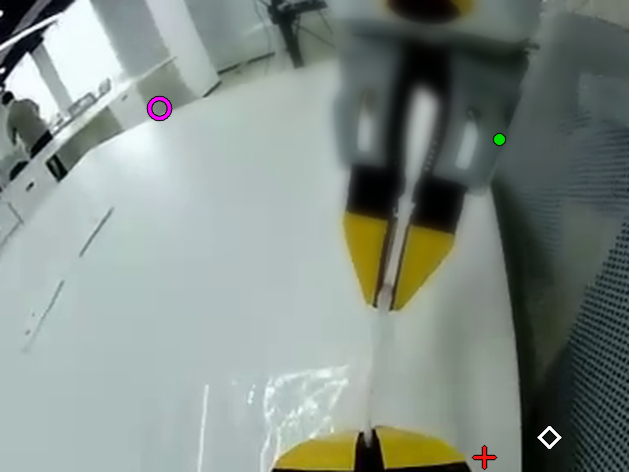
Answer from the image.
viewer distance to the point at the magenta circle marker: 351 cm
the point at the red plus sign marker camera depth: 15 cm
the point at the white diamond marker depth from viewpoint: 14 cm
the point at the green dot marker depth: 14 cm
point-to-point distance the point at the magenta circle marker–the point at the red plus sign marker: 409 cm
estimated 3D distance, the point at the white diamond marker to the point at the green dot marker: 16 cm
